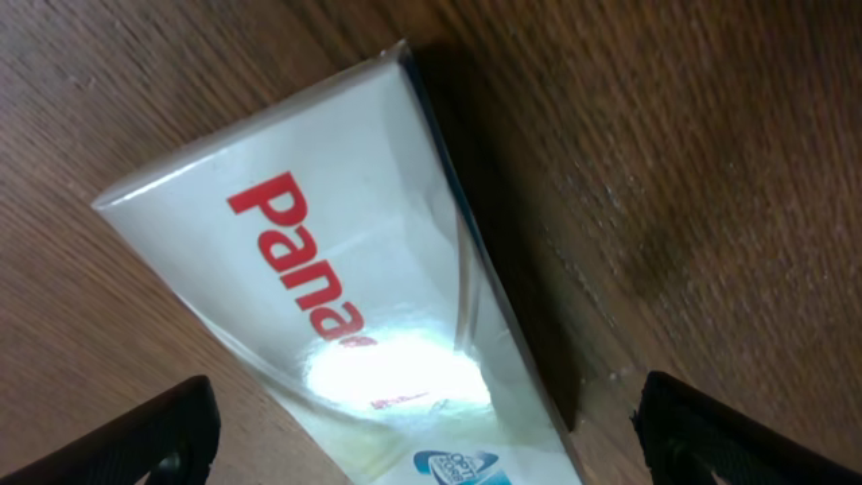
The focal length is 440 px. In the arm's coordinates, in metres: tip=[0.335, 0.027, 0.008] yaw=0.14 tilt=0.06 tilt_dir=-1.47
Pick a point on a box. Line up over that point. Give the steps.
Box: at (337, 270)
Spot straight below the gripper: (427, 398)
Error right in the picture ≈ -0.014 m
Error up in the picture ≈ 0.039 m
Picture right, in the arm's axes = (cos(yaw), sin(yaw)) = (cos(0.14), sin(0.14)) = (0.990, 0.140)
Picture up, in the arm's axes = (-sin(yaw), cos(yaw)) = (-0.140, 0.990)
Move = error right · picture right + error up · picture up = -0.014 · (0.990, 0.140) + 0.039 · (-0.140, 0.990) = (-0.019, 0.037) m
Goal = tip + move = (0.335, 0.027) + (-0.019, 0.037) = (0.316, 0.064) m
Distance to move = √((-0.019)² + 0.037²) = 0.042 m
Lined up before the move (within 0.02 m)? 0.042 ≥ 0.02, so no
